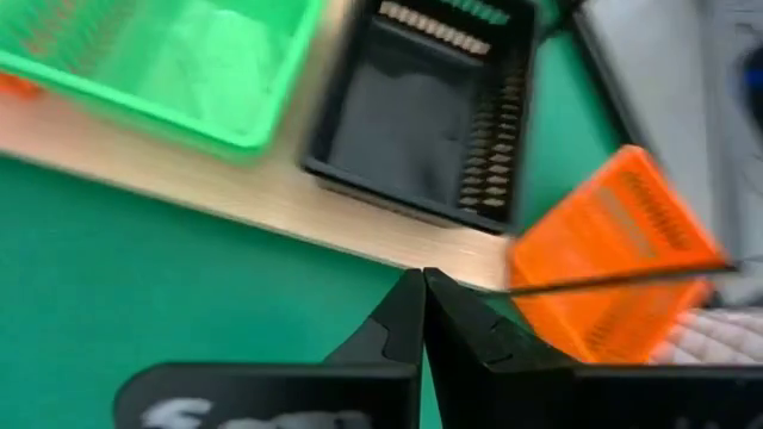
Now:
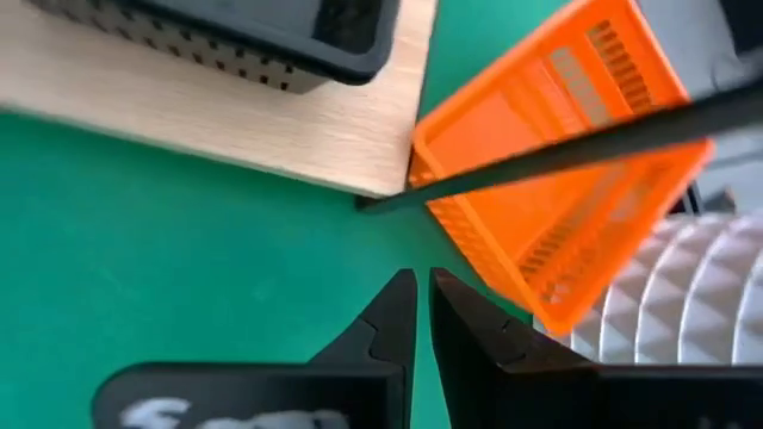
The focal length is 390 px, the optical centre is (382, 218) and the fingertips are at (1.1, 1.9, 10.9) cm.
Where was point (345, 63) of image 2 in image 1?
[485, 224]
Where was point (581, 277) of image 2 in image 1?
[627, 351]
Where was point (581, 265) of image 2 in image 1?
[627, 344]
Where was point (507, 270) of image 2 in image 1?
[576, 344]
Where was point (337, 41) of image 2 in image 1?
[481, 213]
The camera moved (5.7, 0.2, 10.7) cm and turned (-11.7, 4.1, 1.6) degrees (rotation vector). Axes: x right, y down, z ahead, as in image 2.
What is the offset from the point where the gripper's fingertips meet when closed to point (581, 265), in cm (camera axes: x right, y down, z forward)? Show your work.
In image 1: (627, 344)
Lens distortion: small, but the point shifts too little to triangulate reliably
Estimated depth ≈ 19.0 cm
Right of the camera = (x - centre x) × depth / focal length = (581 - 382) × 19.0 / 390 = 9.7 cm
Down from the camera = (y - centre y) × depth / focal length = (265 - 218) × 19.0 / 390 = 2.3 cm
From the fingertips = (right, down, depth) - fingertips = (9.7, 2.3, 19.0) - (1.1, 1.9, 10.9) = (8.6, 0.4, 8.1) cm
Between the fingers? no
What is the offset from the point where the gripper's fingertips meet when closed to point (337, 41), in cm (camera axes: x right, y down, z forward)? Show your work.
In image 1: (481, 213)
Lens distortion: small
With the camera's turn undone = (481, 213) rotated by (11.7, -4.1, -1.6) degrees = (452, 130)
Parallax in x = 452 - 337 = 115 px
Pixels from centre = 452 - 382 = 70 px
Depth = (focal length × move right - pixels from centre × move ahead) / parallax = (390 × 5.7 - 70 × 10.7) / 115 = (2223 - 749) / 115 = 1474 / 115 = 12.8 cm
Right of the camera = (x - centre x) × depth / focal length = (337 - 382) × 12.8 / 390 = -1.5 cm
Down from the camera = (y - centre y) × depth / focal length = (41 - 218) × 12.8 / 390 = -5.8 cm
From the fingertips = (right, down, depth) - fingertips = (-1.5, -5.8, 12.8) - (1.1, 1.9, 10.9) = (-2.6, -7.7, 1.9) cm
Between the fingers? no
